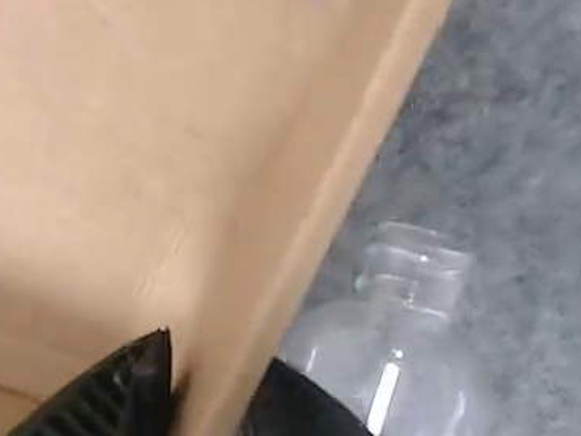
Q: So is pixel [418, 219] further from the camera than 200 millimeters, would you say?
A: no
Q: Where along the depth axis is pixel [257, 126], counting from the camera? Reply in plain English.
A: Pixel [257, 126] sits about 153 millimeters away.
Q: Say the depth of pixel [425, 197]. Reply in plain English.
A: Close to 154 millimeters.
